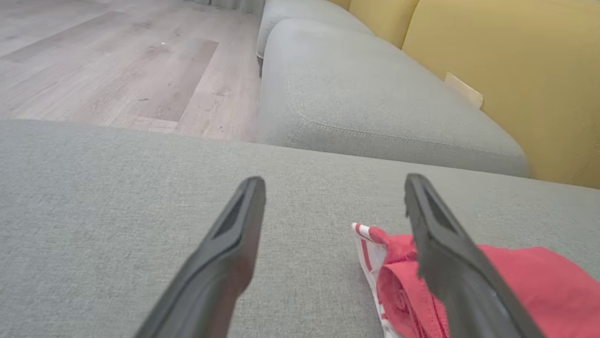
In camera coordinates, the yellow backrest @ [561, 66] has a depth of 74.2 cm.
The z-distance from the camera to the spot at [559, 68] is 74.6 cm.
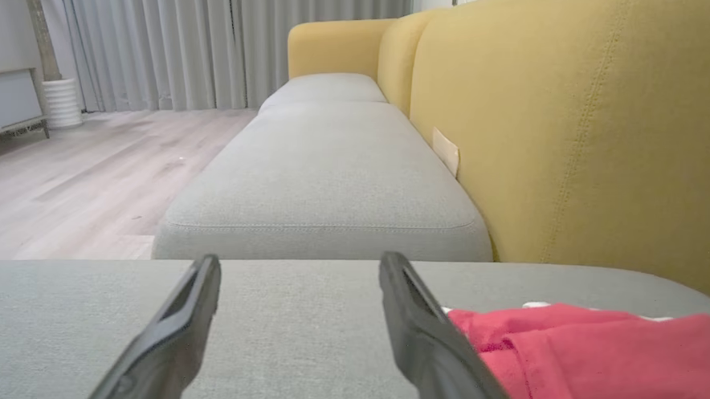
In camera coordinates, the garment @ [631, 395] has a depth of 20.5 cm.
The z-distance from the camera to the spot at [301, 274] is 41.0 cm.
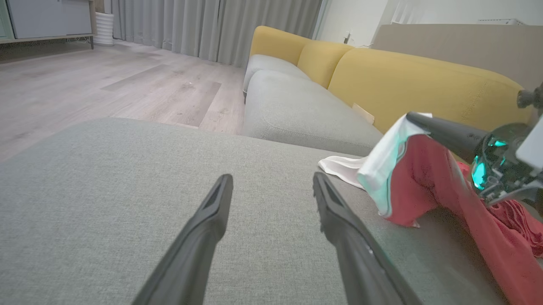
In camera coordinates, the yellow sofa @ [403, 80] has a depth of 88.8 cm.
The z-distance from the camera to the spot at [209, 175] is 30.1 cm.
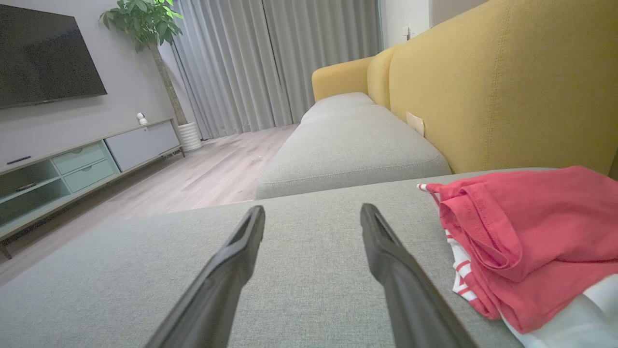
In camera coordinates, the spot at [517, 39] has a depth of 42.3 cm.
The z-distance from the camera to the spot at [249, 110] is 384.4 cm.
